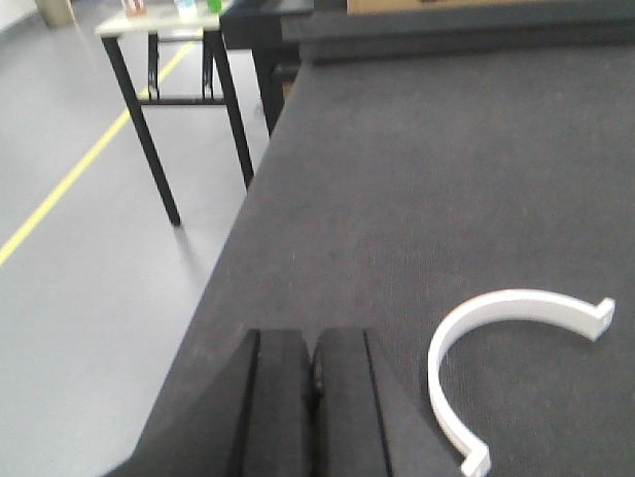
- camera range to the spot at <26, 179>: 2589 mm
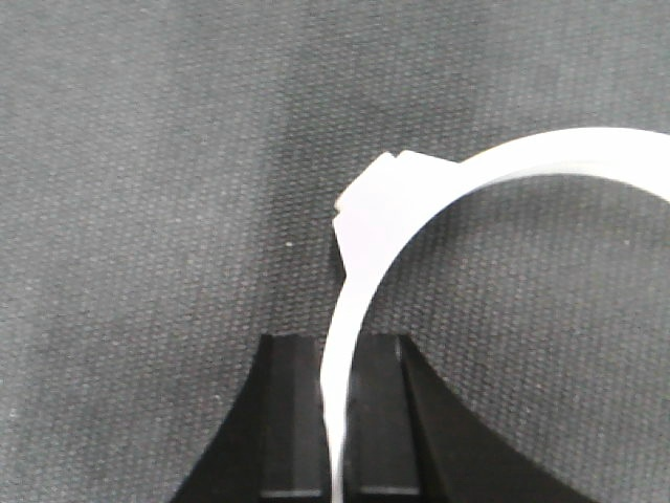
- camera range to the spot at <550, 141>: 121 mm
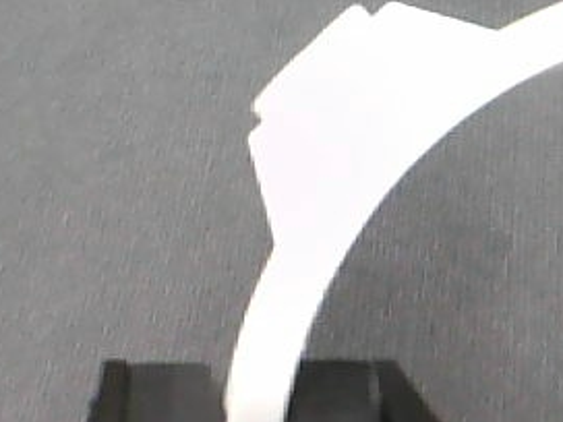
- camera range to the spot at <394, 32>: 146 mm
